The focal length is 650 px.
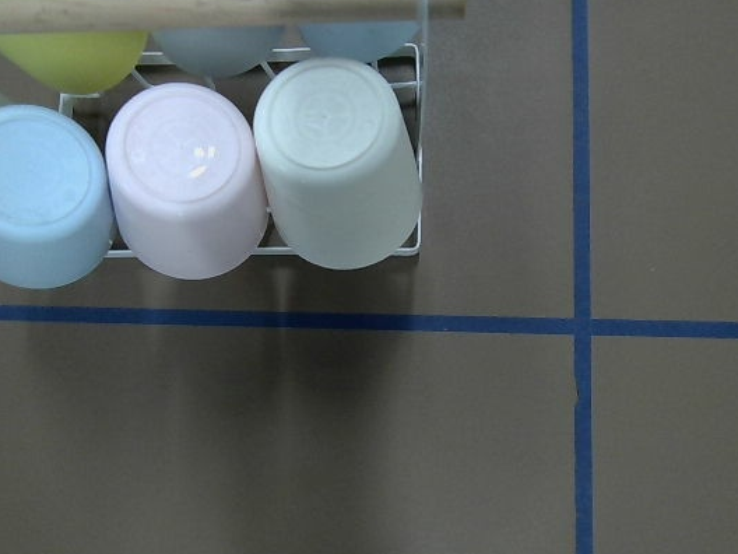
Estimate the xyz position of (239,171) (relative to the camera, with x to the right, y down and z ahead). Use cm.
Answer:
(-5.0, -4.1, 25.2)

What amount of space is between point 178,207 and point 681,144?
1.024 feet

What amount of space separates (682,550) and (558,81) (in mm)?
288

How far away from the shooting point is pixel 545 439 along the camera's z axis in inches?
14.91

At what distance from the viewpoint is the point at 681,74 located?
0.410m

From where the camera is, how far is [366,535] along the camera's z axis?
1.228 ft

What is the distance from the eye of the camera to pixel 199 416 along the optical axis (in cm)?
38.9

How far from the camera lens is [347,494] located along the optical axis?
0.378 m

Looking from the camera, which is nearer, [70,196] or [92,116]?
[70,196]

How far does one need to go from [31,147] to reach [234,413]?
0.645 feet

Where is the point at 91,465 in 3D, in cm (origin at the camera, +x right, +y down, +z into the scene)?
(-16.9, 11.4, 38.7)

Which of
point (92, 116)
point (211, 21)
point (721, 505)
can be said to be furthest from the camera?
point (92, 116)

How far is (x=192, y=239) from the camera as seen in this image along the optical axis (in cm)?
26.4

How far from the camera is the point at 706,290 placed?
1.273 feet

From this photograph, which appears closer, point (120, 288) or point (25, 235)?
point (25, 235)

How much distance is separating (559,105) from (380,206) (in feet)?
0.650

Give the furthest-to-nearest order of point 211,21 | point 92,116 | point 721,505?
point 92,116 > point 721,505 > point 211,21

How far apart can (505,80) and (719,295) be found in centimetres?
18.4

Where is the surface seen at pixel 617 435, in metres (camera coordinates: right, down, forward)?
(0.144, 0.093, 0.377)

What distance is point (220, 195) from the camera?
249 millimetres

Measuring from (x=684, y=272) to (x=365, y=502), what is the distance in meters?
0.234

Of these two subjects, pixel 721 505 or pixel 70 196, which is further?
pixel 721 505

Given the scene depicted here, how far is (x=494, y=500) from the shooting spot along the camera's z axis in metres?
0.374
